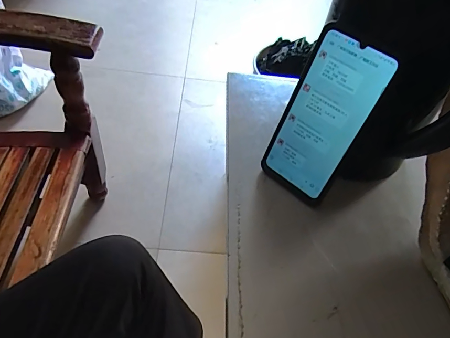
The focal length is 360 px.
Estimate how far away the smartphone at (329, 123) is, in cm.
34.7
